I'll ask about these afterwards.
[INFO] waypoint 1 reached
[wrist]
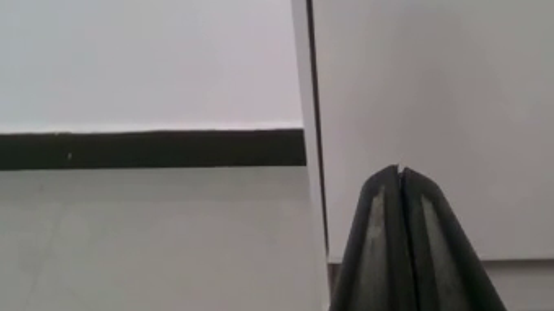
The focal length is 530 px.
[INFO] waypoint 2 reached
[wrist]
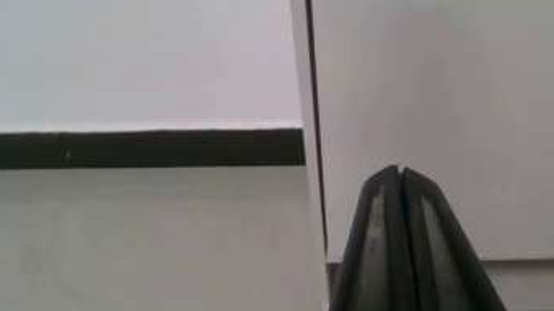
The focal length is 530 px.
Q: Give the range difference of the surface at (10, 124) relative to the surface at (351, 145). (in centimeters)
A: 34.1 cm
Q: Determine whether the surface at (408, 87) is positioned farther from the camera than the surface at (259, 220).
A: nope
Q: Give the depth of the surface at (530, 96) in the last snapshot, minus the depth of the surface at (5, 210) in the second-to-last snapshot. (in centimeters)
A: -38.4 cm
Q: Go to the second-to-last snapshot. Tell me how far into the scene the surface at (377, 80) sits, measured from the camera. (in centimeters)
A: 32.5 cm
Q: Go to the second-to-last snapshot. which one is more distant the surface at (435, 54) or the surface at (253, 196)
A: the surface at (253, 196)
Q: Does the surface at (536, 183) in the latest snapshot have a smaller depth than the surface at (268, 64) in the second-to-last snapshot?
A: yep
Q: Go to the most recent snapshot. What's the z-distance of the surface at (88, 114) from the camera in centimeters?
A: 68.5 cm
